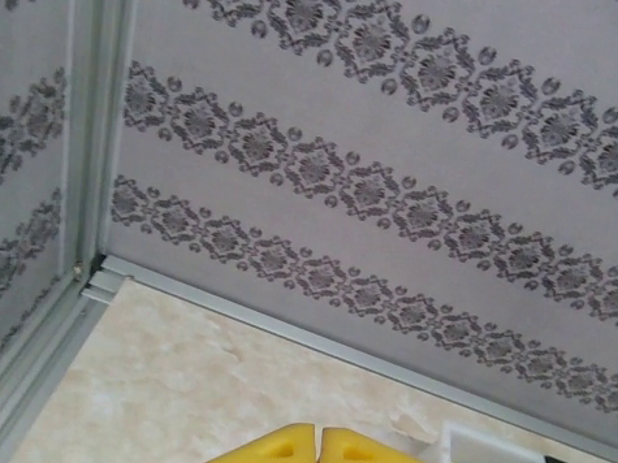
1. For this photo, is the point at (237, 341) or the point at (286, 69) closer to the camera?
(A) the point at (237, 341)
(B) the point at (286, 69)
(B) the point at (286, 69)
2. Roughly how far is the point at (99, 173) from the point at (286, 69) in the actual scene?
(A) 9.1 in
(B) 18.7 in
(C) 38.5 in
(A) 9.1 in
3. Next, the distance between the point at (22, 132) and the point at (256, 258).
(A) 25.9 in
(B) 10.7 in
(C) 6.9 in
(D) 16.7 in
(B) 10.7 in
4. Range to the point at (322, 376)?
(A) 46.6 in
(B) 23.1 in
(B) 23.1 in
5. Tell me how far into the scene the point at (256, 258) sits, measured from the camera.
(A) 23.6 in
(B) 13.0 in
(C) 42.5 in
(A) 23.6 in
